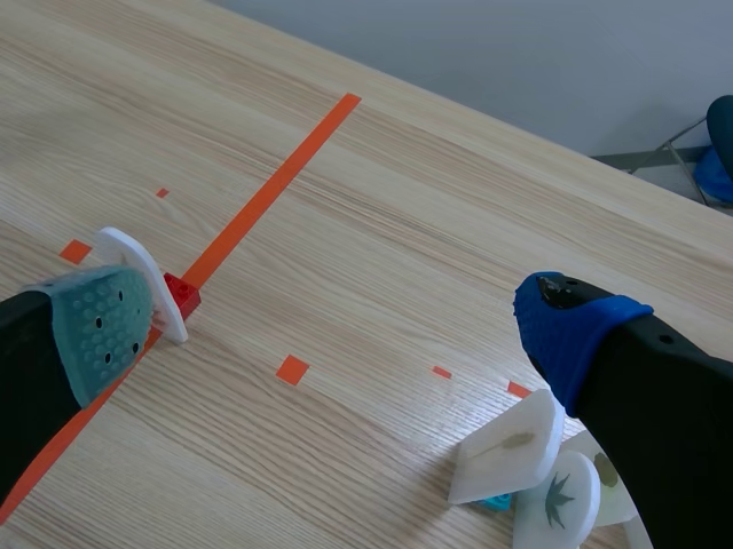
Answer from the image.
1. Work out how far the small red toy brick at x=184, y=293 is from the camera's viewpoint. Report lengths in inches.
14.0 inches
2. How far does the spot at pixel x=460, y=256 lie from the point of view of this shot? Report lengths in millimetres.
431 millimetres
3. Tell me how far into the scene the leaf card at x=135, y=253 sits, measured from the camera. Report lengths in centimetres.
27.4 centimetres
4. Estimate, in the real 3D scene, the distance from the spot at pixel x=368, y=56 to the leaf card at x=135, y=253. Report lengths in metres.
0.935 metres
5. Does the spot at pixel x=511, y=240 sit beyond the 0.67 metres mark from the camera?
no
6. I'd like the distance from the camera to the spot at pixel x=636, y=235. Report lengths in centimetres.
47.8 centimetres
